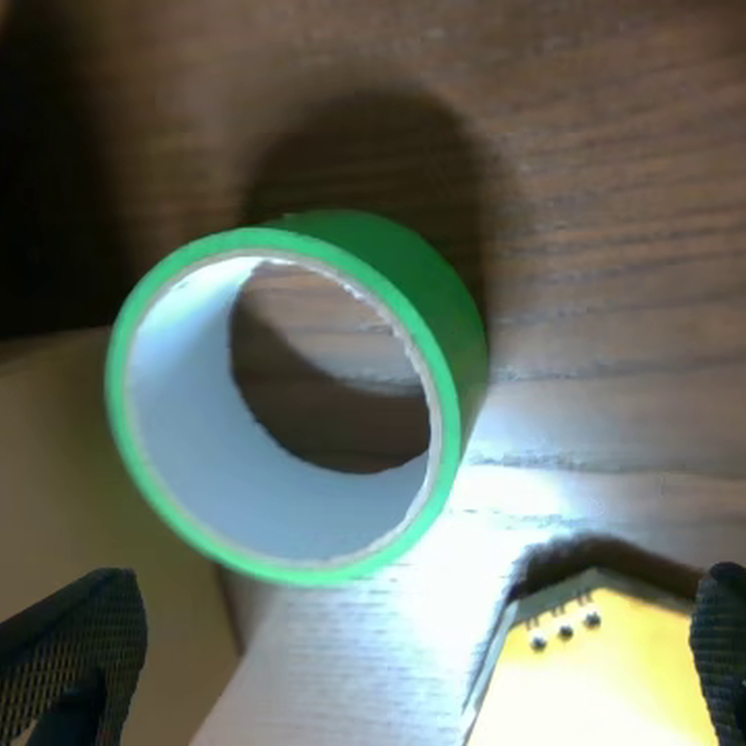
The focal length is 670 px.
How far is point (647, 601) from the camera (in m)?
0.194
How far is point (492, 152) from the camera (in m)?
0.177
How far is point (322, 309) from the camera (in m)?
0.202
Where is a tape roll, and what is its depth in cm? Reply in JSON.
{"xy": [307, 525], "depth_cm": 18.5}
